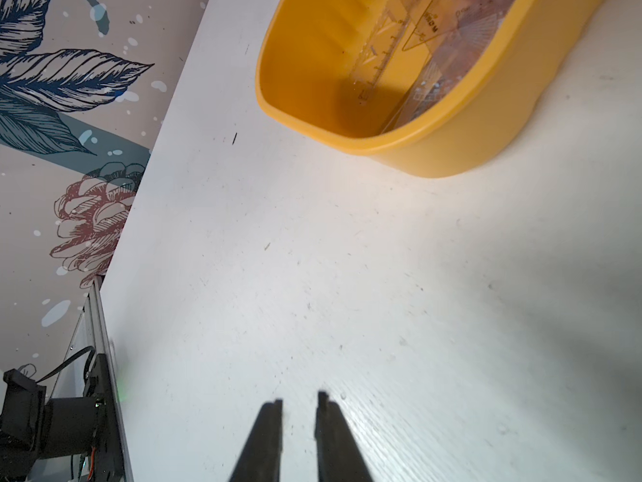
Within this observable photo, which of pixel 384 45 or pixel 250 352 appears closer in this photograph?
pixel 384 45

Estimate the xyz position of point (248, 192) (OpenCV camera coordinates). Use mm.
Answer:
(-69, -43, 300)

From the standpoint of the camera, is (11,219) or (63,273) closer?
(11,219)

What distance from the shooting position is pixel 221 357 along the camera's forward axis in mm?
272

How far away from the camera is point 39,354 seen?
617mm

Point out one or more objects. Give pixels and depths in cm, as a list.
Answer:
- box (458,139): 13.5 cm

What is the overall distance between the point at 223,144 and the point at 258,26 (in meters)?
0.136

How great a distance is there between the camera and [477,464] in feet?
0.458

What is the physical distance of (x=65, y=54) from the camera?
47.7 cm

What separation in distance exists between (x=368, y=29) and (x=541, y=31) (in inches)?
5.61

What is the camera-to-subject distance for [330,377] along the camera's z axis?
19.4 cm

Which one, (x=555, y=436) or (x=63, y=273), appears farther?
(x=63, y=273)

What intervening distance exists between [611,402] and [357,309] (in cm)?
10.6

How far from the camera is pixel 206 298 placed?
308 mm

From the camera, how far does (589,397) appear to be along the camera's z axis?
4.84 inches

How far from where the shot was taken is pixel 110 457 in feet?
1.177

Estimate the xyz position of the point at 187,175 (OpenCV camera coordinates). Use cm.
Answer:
(-17.8, -8.1, 41.4)

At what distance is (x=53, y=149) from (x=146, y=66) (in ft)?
0.677
